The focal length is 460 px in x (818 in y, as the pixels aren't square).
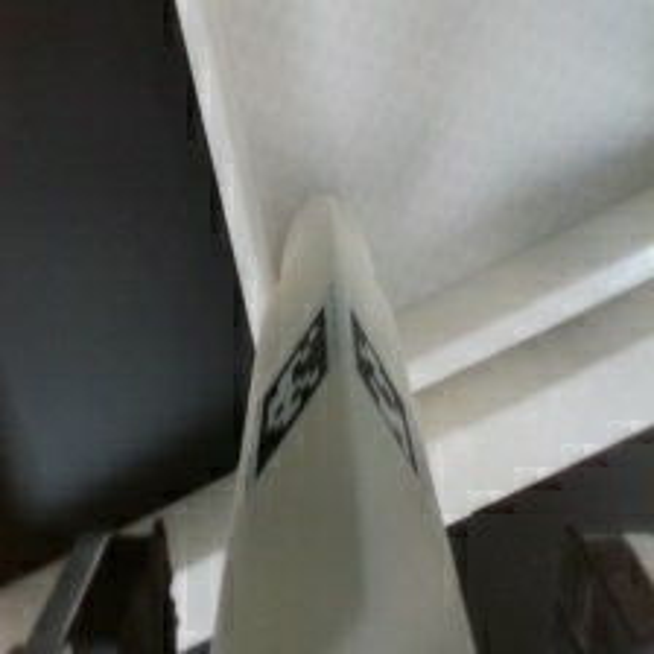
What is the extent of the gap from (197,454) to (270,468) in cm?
11.8

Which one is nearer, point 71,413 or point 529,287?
point 529,287

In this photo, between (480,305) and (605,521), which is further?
(605,521)

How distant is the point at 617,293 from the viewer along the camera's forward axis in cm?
16.4

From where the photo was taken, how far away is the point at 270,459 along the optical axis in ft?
0.298

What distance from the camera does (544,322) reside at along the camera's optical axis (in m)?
0.163

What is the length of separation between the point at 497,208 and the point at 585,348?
0.042 meters

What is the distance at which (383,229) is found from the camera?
0.176 meters

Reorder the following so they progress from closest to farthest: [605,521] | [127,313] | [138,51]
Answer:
[138,51] → [127,313] → [605,521]

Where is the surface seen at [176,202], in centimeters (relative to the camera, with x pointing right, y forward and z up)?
(-5.8, 17.3, 2.5)

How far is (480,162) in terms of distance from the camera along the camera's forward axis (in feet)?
0.565

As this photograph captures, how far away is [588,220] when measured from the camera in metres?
0.178

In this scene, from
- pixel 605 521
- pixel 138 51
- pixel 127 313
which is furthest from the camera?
pixel 605 521

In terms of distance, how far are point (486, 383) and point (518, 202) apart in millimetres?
41

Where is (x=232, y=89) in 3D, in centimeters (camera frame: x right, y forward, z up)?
(-3.4, 15.9, 4.5)

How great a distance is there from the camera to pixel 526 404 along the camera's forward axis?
0.165 m

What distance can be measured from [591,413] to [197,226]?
0.149 meters

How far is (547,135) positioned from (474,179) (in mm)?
27

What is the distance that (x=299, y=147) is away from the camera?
0.168m

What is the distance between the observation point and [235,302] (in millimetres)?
182

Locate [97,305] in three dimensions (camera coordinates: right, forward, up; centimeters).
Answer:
(-9.1, 18.0, 0.4)

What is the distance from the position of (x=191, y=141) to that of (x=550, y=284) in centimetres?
13.3
